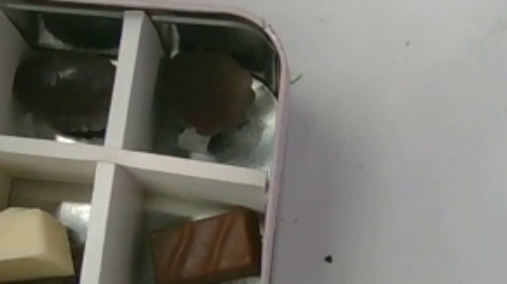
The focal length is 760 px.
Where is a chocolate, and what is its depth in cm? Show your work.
Location: (14, 246)
Endpoints: (8, 208), (15, 280)
Apparent span = √((15 − 8)² + (280 − 208)²) = 72 px
True span ≈ 2.1 cm
Distance from the camera = focal length × true span ÷ apparent span = 760 × 2.1 ÷ 72 = 22.2 cm
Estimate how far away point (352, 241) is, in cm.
26.4
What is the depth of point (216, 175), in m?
0.214
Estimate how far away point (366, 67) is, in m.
0.273
